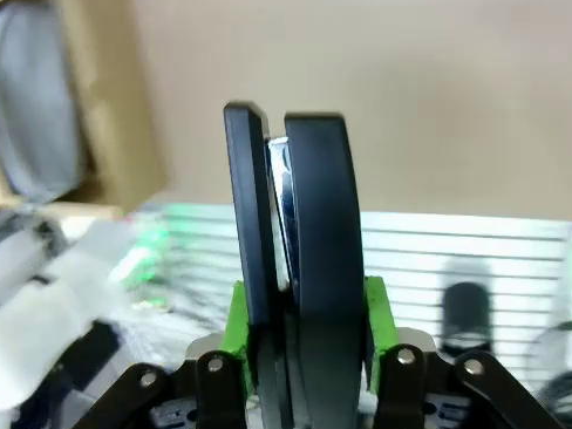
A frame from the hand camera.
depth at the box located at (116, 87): 0.335 m
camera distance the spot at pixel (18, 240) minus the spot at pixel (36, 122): 1.729 m
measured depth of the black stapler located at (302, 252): 0.121 m
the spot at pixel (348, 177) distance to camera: 0.117 m
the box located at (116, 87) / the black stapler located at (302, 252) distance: 0.287 m
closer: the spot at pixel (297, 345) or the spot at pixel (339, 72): the spot at pixel (297, 345)
